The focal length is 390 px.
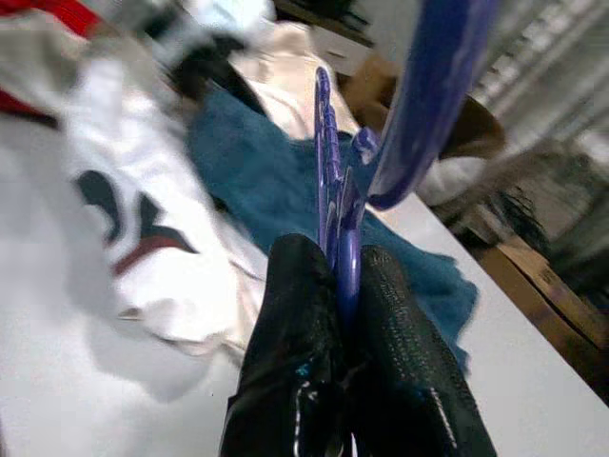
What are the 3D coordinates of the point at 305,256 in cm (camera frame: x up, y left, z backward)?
(-0.6, -0.1, -7.6)

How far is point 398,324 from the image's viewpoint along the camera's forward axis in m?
0.06

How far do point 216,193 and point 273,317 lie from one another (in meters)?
0.28

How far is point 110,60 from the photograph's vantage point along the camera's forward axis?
13.34 inches

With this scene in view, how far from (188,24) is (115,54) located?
96 millimetres

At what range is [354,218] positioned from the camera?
0.08 metres

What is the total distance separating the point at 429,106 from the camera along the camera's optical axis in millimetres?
61

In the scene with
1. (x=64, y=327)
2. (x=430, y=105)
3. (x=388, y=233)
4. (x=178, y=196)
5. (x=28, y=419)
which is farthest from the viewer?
(x=388, y=233)

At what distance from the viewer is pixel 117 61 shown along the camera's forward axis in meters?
0.34

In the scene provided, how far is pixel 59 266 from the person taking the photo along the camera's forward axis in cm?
28.8

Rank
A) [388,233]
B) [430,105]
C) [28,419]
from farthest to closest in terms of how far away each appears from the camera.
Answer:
1. [388,233]
2. [28,419]
3. [430,105]

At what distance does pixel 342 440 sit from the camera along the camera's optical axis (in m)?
0.06

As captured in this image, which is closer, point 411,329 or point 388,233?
point 411,329

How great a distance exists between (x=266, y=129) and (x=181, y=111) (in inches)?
3.30

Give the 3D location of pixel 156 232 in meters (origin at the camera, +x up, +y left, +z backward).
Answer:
(-0.007, 0.105, -0.277)

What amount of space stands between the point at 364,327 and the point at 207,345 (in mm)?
243

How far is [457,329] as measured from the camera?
18.55 inches

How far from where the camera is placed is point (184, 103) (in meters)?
0.36

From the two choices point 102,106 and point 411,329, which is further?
point 102,106

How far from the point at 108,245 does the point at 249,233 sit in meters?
0.12

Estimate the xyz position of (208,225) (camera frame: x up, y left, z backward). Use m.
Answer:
(-0.001, 0.077, -0.317)

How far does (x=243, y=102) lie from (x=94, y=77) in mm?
125

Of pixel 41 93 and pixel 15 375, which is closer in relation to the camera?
pixel 15 375
